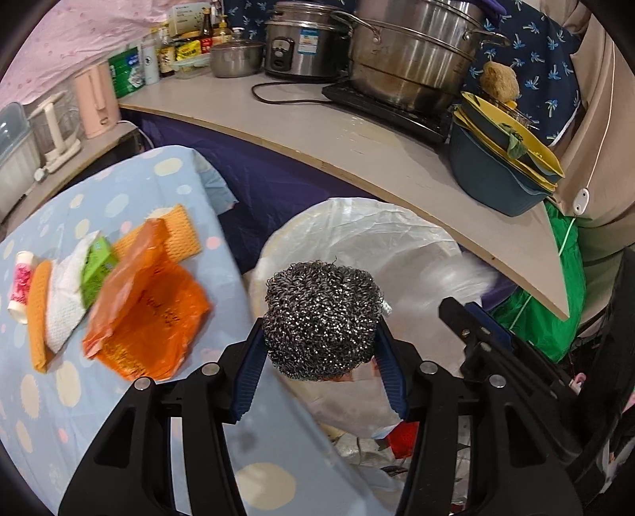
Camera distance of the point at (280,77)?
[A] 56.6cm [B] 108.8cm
A
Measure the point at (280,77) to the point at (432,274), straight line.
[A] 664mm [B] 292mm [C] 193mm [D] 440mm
A
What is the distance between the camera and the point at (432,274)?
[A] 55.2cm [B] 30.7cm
B
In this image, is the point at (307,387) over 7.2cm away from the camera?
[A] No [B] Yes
B
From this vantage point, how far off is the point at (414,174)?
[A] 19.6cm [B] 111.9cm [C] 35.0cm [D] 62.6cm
C
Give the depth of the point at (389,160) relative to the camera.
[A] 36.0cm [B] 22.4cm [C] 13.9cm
A
